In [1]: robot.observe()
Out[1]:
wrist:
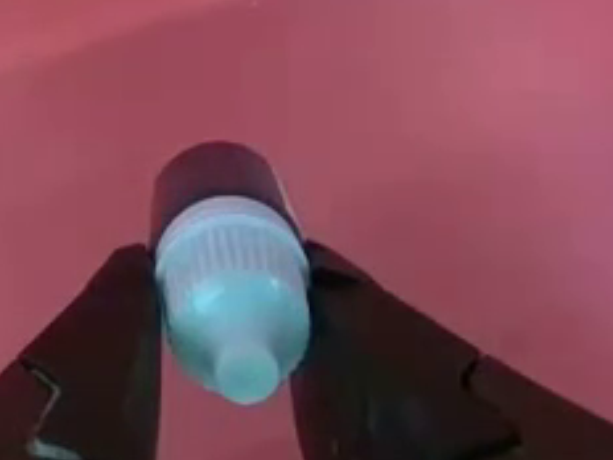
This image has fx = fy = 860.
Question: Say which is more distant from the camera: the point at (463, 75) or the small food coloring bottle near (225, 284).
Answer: the point at (463, 75)

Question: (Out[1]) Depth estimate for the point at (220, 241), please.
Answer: 9.2cm

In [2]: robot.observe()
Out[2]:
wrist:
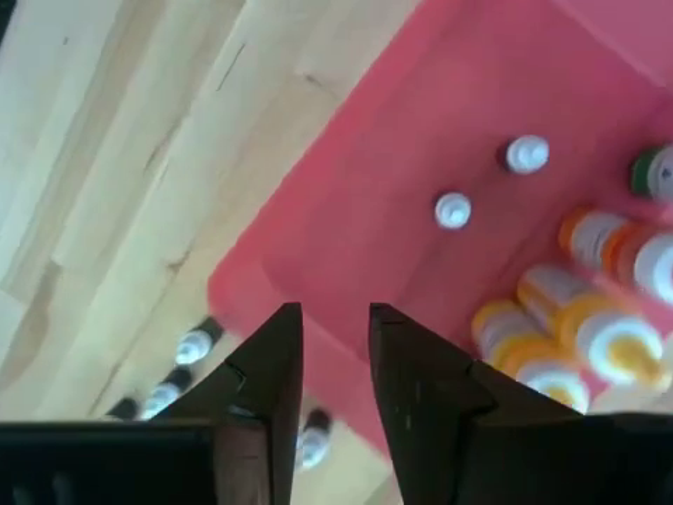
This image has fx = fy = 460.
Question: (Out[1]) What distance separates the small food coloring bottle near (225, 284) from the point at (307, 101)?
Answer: 6.4cm

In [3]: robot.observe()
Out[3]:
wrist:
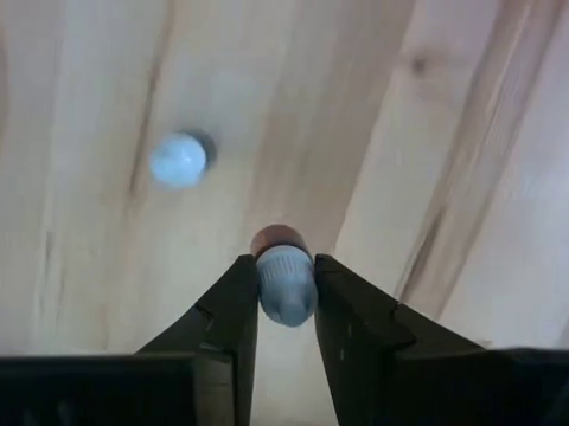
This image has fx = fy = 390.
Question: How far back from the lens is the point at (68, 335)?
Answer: 18.5cm

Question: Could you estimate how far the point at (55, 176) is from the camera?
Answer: 16.5cm

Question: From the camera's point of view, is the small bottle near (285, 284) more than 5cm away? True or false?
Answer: true

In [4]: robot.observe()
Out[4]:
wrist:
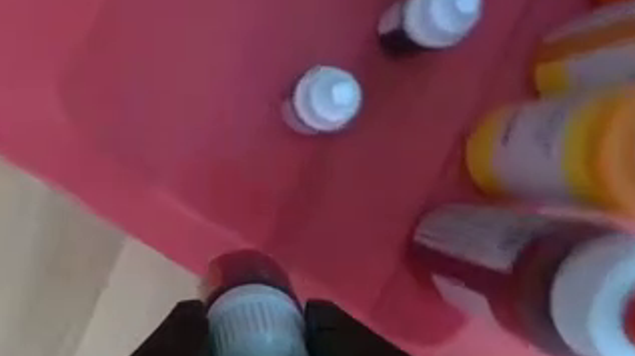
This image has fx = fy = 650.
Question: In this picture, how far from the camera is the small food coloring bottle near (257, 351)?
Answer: 9.2cm

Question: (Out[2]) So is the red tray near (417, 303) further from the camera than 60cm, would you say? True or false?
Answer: false

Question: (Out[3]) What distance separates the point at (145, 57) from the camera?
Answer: 15.4cm

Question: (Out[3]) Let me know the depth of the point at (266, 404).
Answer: 19.7cm

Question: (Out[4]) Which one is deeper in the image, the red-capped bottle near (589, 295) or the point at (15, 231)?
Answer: the point at (15, 231)

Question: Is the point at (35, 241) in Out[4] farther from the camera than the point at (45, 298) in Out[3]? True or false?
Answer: true

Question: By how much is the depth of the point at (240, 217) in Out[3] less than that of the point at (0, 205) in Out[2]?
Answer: 14.4cm

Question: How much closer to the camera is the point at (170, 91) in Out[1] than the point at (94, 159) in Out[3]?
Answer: 2.3cm

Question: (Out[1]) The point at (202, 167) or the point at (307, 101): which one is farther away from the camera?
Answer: the point at (307, 101)

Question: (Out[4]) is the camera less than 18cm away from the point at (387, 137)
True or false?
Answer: false

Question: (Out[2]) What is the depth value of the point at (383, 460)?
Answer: 32.1cm

